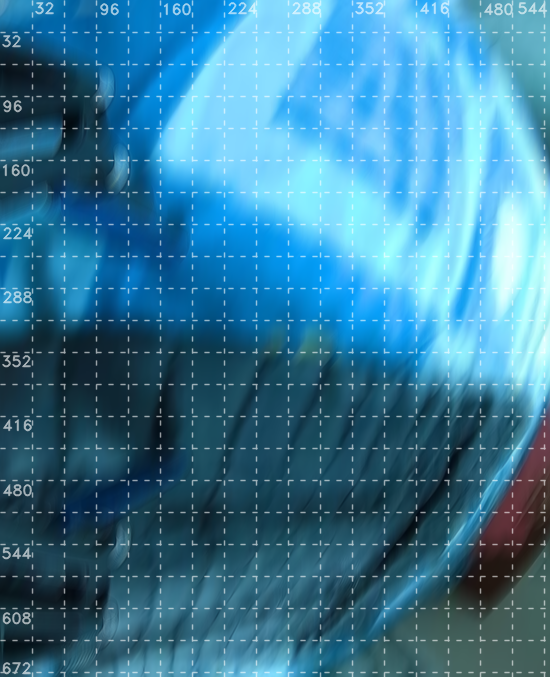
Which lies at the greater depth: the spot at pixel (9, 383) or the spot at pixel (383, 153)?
The spot at pixel (383, 153) is farther.
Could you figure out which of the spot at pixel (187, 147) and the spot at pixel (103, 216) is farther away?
The spot at pixel (187, 147) is more distant.
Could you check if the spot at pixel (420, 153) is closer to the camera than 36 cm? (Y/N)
Y
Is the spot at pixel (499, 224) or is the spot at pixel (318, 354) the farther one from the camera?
The spot at pixel (499, 224) is further.
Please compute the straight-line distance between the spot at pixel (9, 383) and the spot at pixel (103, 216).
My estimate is 7.1 cm.
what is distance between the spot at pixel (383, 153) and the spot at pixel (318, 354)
approx 12.0 cm
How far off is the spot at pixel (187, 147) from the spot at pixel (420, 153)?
Best guess: 14.6 cm.
